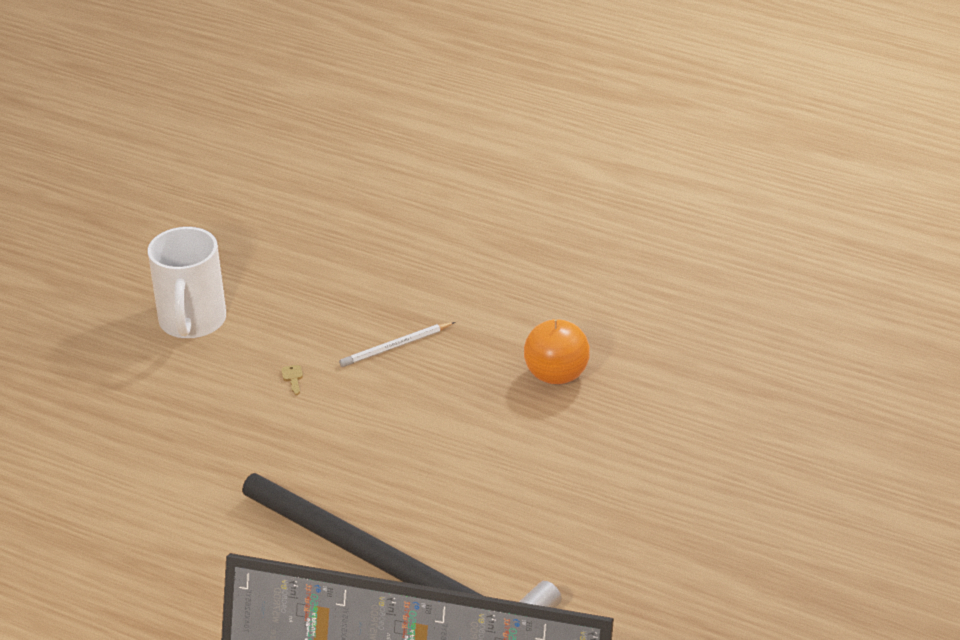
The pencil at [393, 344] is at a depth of 9.1 ft.
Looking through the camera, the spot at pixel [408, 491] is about 8.6 ft away.
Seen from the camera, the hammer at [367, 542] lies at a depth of 8.3 ft.
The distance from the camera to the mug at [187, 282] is 9.1 ft.
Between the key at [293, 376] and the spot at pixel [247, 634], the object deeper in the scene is the key at [293, 376].
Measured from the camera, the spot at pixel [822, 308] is 9.2 ft away.
